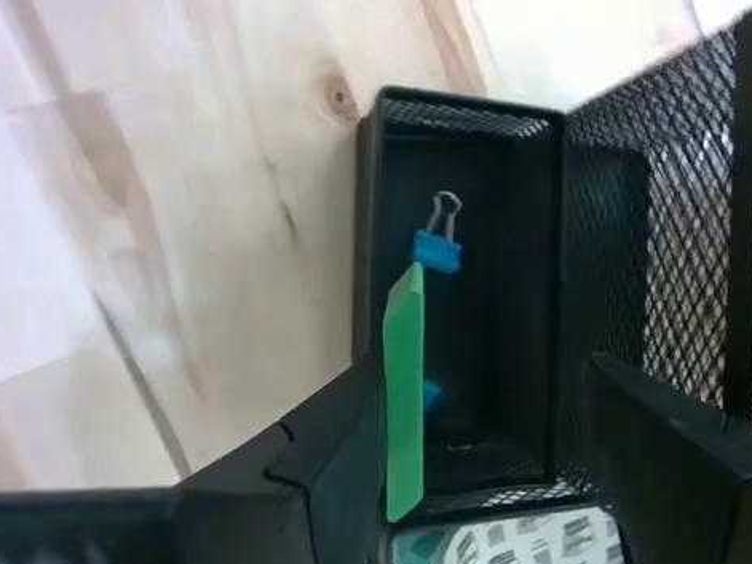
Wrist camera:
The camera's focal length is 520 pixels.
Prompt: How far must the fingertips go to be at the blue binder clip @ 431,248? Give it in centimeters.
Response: Around 6.1 cm.

